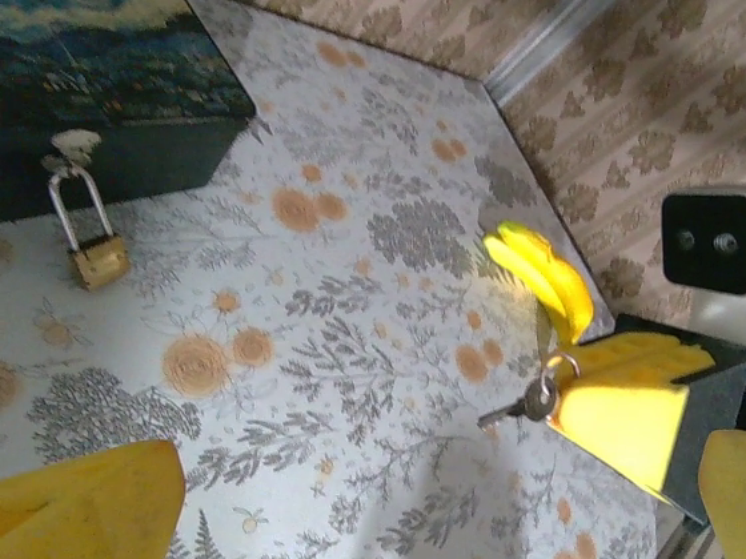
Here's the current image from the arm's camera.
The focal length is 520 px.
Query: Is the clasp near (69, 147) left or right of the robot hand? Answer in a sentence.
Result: To grasp the clasp near (69, 147), the jaws have to slide left.
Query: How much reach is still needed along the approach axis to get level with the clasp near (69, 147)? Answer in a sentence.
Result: For the fingertips to be even with the clasp near (69, 147), the arm must advance 20.5 cm.
